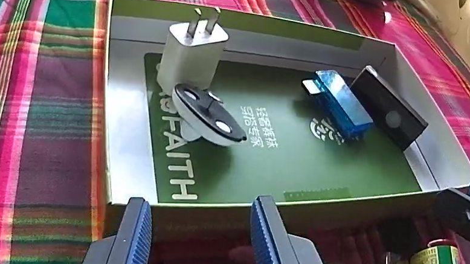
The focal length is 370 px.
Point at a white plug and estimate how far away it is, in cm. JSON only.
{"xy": [193, 46], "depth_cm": 20.1}
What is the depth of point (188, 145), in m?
0.201
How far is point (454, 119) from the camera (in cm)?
31.3
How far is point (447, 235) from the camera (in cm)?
20.7
